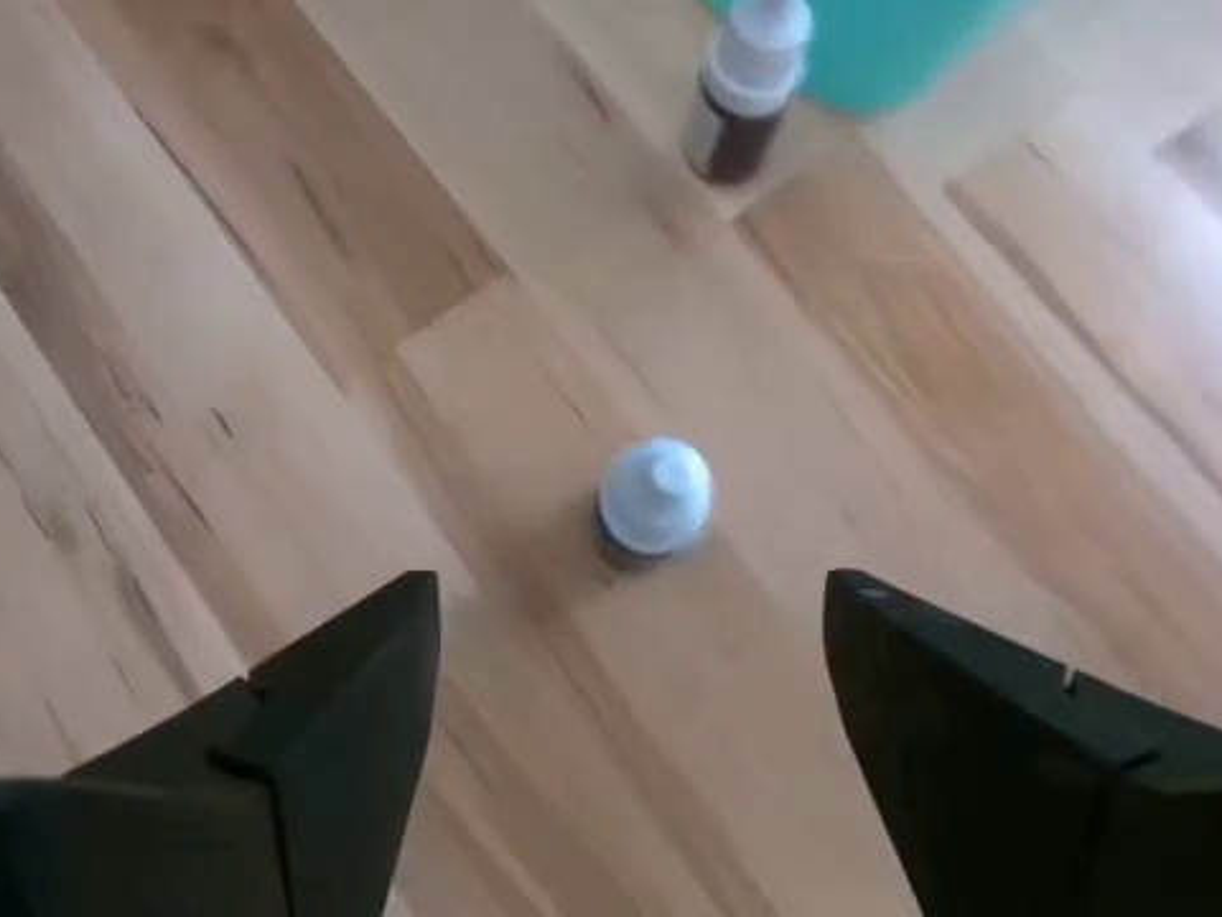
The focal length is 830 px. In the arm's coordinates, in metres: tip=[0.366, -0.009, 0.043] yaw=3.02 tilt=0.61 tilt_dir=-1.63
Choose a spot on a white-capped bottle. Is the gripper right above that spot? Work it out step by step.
White-capped bottle: at (749, 77)
Going straight down, the gripper lands at: (630, 622)
Gap right in the image ≈ 0.021 m
Gap up in the image ≈ 0.096 m
Image right, in the arm's axes = (cos(yaw), sin(yaw)) = (cos(3.02), sin(3.02)) = (-0.993, 0.121)
Image up, in the arm's axes = (-sin(yaw), cos(yaw)) = (-0.121, -0.993)
Move = gap right * image right + gap up * image up = 0.021 * (-0.993, 0.121) + 0.096 * (-0.121, -0.993) = (-0.032, -0.093) m
Target = tip + move = (0.366, -0.009) + (-0.032, -0.093) = (0.334, -0.102) m
Distance to move = sqrt((-0.032)^2 + (-0.093)^2) = 0.098 m
Lined up (within 0.02 m)? 0.098 >= 0.02, so no
